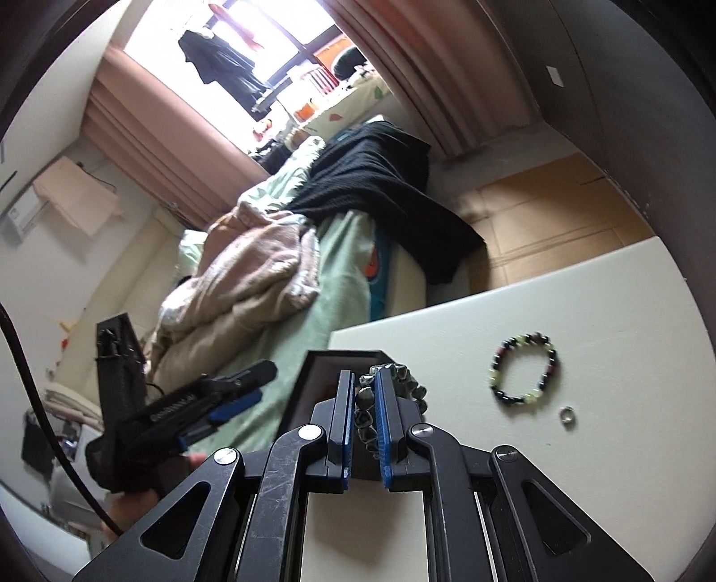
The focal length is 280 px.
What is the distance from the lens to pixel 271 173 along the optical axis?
1.630 meters

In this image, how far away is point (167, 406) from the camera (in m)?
0.130

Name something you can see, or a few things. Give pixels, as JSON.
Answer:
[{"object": "green bead bracelet", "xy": [404, 381]}, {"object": "dark bead bracelet", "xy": [523, 374]}]

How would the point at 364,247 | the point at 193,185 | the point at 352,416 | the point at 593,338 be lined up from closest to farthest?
the point at 352,416 → the point at 593,338 → the point at 364,247 → the point at 193,185

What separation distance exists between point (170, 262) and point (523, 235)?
2446 mm

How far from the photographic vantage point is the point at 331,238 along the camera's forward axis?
0.588 meters

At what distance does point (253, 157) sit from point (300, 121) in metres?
0.478

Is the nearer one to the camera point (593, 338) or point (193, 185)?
point (593, 338)

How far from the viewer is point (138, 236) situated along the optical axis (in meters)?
1.702

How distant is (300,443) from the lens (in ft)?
0.233

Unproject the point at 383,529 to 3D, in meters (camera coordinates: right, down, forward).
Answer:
(0.019, 0.198, 0.188)

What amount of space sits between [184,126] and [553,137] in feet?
7.162

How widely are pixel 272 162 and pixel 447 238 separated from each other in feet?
4.520

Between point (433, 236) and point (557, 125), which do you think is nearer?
point (433, 236)

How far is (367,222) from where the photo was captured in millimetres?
630

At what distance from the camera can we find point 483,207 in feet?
3.277

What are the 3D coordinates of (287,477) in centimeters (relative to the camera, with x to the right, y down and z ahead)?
(-1.9, 4.2, 5.8)

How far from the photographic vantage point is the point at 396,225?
27.15 inches
